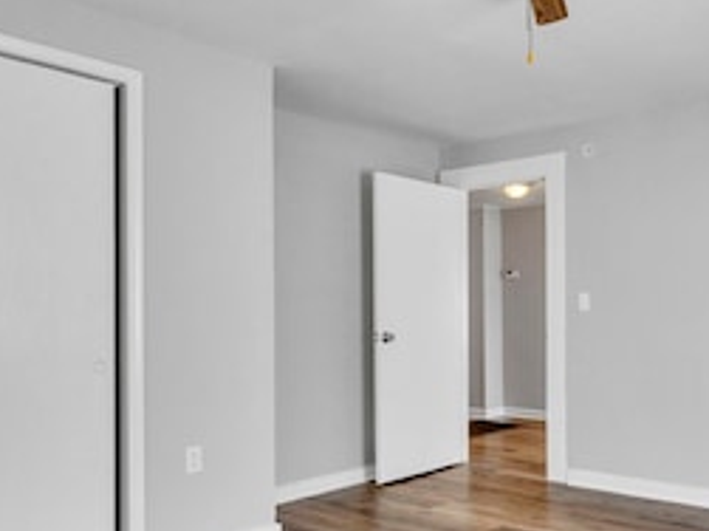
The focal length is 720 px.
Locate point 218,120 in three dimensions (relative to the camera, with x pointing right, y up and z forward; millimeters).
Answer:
(-556, 653, 3593)

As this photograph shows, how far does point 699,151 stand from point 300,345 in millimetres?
2648

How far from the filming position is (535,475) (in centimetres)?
472

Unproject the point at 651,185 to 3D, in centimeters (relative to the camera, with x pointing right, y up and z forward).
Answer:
(180, 49, 409)

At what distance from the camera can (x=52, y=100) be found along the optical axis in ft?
10.5

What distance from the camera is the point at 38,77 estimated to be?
10.4 feet

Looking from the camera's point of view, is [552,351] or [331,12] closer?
[331,12]

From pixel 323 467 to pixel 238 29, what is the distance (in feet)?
8.55

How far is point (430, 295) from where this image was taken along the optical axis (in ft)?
16.4

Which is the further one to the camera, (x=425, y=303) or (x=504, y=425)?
(x=504, y=425)

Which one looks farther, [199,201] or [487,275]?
[487,275]

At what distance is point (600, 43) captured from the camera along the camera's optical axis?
316cm

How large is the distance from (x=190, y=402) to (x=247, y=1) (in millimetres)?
1709

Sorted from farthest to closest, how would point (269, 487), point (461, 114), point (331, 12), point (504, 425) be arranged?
point (504, 425)
point (461, 114)
point (269, 487)
point (331, 12)

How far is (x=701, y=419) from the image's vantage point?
12.3 ft

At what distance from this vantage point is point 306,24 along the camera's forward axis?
323 centimetres

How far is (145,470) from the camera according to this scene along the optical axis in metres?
3.27

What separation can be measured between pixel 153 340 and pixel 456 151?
9.29 ft

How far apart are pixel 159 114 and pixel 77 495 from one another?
5.27ft

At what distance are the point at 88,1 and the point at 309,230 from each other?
182 centimetres

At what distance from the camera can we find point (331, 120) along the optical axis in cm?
478

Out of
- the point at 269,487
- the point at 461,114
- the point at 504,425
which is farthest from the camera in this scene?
the point at 504,425

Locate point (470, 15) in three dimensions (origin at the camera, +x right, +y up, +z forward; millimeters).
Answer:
(507, 1019, 2989)
